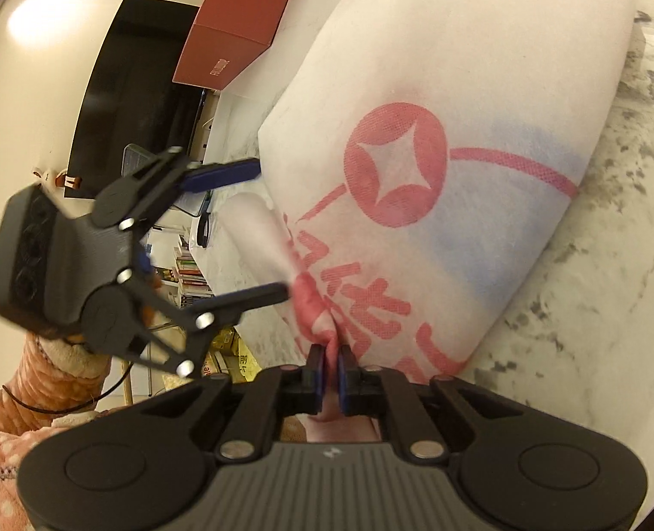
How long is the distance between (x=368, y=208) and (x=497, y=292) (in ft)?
0.242

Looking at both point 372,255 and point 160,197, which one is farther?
point 160,197

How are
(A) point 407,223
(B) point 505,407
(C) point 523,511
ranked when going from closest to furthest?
(C) point 523,511 → (B) point 505,407 → (A) point 407,223

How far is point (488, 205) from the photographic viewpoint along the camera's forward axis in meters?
0.108

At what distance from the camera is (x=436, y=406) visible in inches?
3.25

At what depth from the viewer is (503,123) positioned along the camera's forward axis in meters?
0.099

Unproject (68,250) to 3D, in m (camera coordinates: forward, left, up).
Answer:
(0.169, 0.180, 0.014)

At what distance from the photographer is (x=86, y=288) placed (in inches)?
6.56

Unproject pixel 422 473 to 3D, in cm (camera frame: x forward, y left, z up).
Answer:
(4.8, -1.8, -3.8)

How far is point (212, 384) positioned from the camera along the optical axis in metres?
0.081

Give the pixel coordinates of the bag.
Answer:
(459,132)

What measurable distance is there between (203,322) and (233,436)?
0.122 m

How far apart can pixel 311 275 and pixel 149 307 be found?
0.335 ft

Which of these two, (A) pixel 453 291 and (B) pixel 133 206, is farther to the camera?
(B) pixel 133 206

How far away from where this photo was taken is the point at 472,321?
0.389 feet

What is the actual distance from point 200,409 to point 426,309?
0.324 feet

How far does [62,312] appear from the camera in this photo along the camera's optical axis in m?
0.150

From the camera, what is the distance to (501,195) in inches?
4.07
